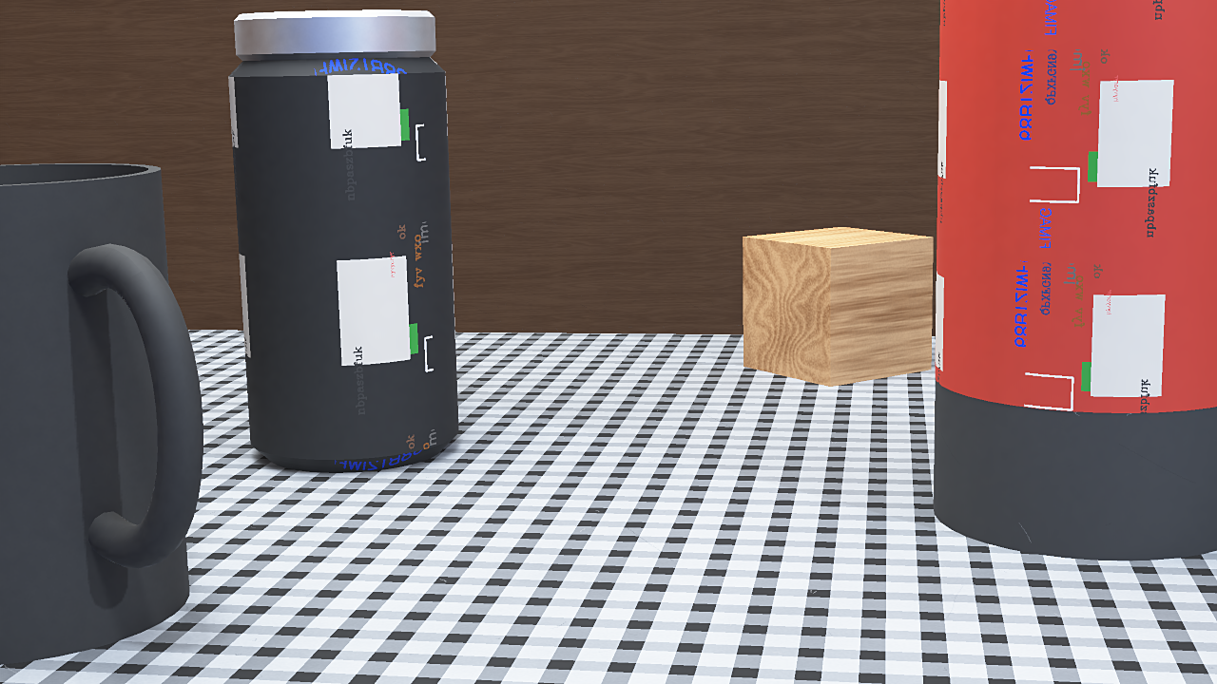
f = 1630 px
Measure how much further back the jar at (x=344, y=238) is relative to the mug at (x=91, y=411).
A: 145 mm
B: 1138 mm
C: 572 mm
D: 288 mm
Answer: A
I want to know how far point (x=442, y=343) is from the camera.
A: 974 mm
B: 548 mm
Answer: B
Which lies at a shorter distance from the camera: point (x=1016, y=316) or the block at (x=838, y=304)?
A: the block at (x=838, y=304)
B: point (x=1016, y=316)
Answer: B
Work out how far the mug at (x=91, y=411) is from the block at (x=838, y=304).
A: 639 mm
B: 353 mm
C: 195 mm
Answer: B
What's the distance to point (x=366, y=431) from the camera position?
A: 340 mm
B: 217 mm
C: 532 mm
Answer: C
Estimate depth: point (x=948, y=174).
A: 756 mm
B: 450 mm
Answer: B
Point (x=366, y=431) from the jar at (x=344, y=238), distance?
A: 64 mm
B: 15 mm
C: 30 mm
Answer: A
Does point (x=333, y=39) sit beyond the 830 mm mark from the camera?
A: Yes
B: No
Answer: B
